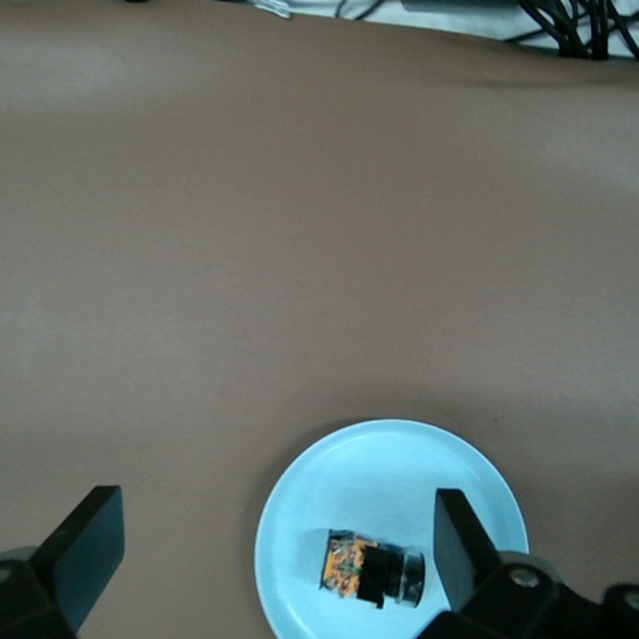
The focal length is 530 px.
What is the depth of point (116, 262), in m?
0.395
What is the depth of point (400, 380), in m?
0.389
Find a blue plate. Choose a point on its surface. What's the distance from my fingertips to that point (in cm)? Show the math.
Where the fingertips would meet: at (278, 517), depth ≈ 16.4 cm
Blue plate: at (369, 478), depth ≈ 37.8 cm
Forward = object depth - fingertip depth = 37.8 - 16.4 = 21.4 cm
Right of the fingertips ≈ 5.2 cm
Down from the fingertips ≈ 5.3 cm
Distance = √(forward² + right² + down²) = √(21.4² + 5.2² + 5.3²) = 22.7 cm
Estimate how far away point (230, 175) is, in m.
0.404
